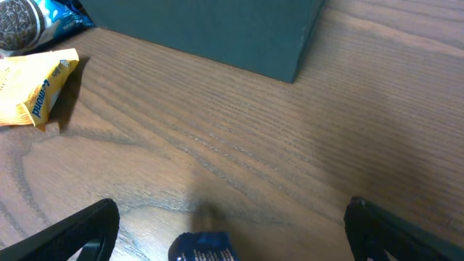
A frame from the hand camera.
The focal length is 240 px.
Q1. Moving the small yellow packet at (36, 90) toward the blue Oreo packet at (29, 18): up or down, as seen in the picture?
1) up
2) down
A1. 1

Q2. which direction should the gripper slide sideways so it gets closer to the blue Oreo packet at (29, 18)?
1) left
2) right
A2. 1

